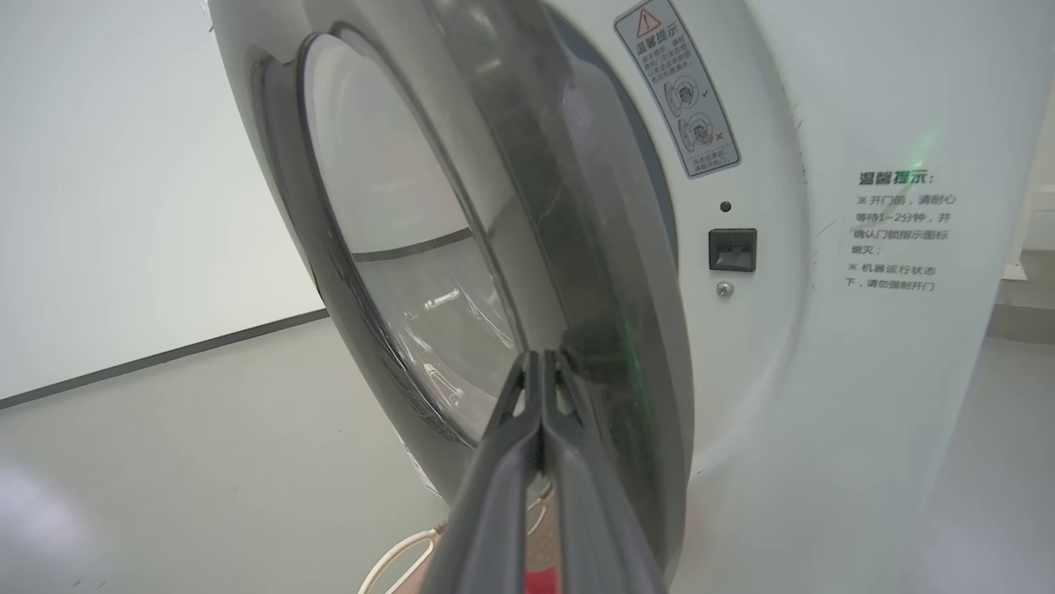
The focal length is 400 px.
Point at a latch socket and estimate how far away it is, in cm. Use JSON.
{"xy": [731, 248], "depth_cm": 20.8}
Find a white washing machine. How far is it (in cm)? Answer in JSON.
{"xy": [865, 371], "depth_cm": 17.6}
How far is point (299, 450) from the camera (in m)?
0.93
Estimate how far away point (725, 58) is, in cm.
16.9
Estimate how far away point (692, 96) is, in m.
0.19
